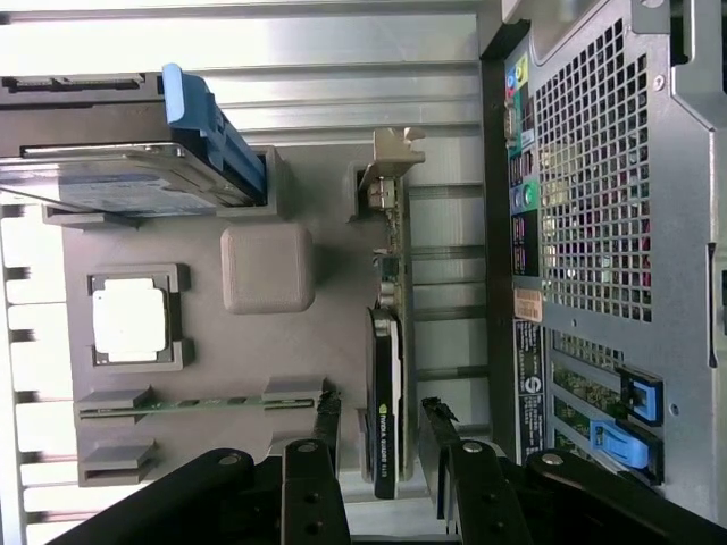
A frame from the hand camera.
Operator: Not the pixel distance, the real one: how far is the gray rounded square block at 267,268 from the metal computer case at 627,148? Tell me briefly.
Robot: approx 13.5 cm
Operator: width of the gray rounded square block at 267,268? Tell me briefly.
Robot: roughly 2.8 cm
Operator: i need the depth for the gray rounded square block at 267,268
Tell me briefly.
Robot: Maybe 14.3 cm.
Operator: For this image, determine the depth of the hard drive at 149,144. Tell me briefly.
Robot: 13.2 cm or so.
